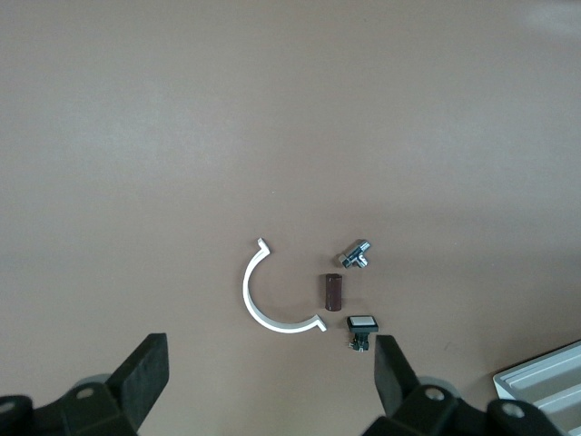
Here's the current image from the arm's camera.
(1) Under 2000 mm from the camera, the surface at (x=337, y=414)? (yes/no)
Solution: yes
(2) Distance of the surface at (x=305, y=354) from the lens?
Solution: 65.2 cm
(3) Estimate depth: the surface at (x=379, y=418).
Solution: 8.9 cm
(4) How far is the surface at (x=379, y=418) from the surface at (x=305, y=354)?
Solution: 59.6 cm
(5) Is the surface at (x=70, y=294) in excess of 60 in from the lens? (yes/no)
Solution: no
